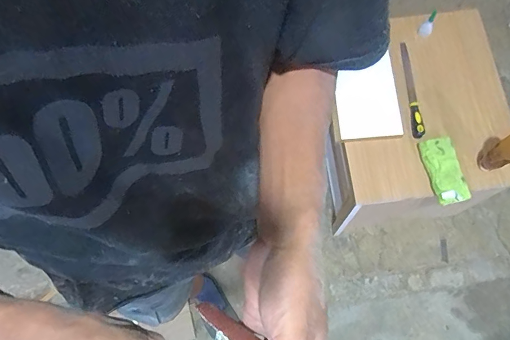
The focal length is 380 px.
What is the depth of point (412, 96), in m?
1.084
